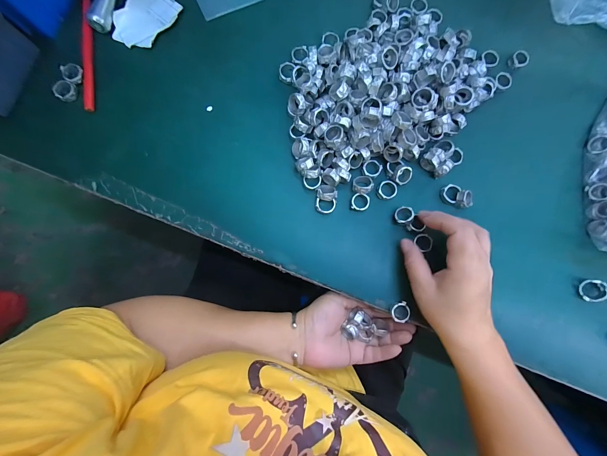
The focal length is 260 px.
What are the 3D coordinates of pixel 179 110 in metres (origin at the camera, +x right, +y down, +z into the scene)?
(-0.142, -0.134, 0.304)

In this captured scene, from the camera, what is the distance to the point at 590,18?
0.320m

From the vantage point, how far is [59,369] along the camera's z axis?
0.524 ft

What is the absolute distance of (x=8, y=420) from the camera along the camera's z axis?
0.126 metres

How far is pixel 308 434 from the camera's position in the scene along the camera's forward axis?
0.192 m

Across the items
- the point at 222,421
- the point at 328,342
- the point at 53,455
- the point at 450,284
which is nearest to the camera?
the point at 53,455

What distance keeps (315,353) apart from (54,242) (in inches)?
50.47

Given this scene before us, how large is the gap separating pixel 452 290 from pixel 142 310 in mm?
298

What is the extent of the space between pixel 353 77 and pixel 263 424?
1.079 feet

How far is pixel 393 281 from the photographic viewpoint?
0.992 ft

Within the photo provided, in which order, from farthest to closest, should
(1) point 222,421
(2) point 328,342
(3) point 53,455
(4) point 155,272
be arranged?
(4) point 155,272 > (2) point 328,342 > (1) point 222,421 > (3) point 53,455

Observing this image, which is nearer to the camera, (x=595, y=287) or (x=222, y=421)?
(x=222, y=421)

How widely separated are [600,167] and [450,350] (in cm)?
29.3

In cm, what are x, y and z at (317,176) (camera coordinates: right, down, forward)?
(1.6, -5.8, 29.8)

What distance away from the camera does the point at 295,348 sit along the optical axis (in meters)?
0.287

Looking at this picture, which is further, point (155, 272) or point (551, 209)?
point (155, 272)

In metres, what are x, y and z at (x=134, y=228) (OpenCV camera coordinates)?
(-0.646, 0.003, 1.014)

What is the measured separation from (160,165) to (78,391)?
0.735ft

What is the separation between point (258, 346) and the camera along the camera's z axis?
0.278m

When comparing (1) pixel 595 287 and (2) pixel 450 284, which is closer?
(2) pixel 450 284

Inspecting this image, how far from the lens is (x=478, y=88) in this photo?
30.6 cm

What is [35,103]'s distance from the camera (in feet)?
0.952

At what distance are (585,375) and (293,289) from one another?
1.272 feet
